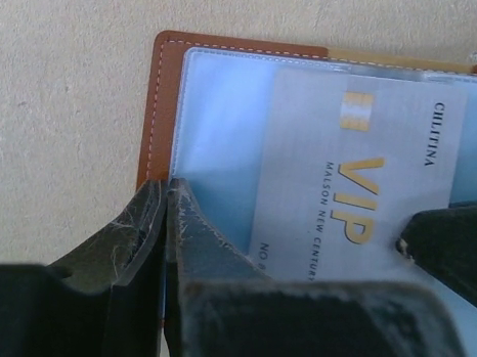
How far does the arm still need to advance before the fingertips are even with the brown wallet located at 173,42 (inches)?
1.6in
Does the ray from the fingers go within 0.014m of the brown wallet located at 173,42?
no
